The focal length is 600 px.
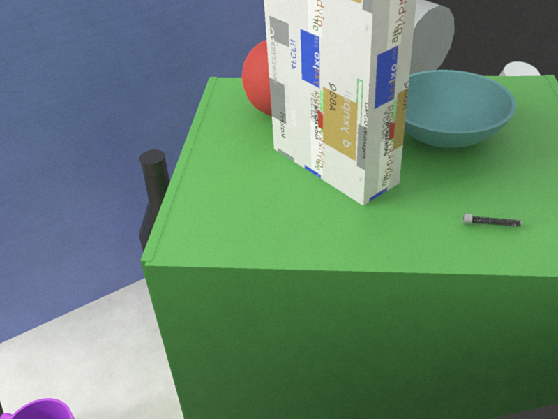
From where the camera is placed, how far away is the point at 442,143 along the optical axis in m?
0.434

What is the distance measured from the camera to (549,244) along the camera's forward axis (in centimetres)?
37.0

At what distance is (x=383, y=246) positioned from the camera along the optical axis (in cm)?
37.6

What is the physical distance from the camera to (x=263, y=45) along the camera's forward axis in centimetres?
47.2

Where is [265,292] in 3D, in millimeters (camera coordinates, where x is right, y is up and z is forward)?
(-9, -52, 380)

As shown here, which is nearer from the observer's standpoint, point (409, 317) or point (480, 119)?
point (409, 317)

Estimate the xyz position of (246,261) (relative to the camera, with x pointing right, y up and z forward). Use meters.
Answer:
(-0.020, -0.032, 0.372)

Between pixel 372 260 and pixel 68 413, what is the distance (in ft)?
1.563

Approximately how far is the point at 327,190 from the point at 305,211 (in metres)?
0.028

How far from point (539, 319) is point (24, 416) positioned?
1.875 feet

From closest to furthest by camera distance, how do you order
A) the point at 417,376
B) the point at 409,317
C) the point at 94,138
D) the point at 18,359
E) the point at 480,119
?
the point at 409,317, the point at 417,376, the point at 480,119, the point at 94,138, the point at 18,359

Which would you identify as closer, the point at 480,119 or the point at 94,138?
the point at 480,119

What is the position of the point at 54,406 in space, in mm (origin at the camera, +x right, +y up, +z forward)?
(-258, -225, 689)

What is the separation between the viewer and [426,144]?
0.460 metres

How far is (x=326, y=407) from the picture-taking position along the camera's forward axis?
456 mm

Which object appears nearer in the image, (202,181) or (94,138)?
(202,181)

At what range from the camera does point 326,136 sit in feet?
1.327

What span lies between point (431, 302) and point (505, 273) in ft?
0.155

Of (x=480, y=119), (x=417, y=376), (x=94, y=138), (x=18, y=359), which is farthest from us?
(x=18, y=359)

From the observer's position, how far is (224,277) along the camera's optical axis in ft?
1.229

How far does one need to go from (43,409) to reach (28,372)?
0.169m

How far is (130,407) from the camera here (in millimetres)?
791

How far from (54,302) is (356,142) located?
67.0 cm
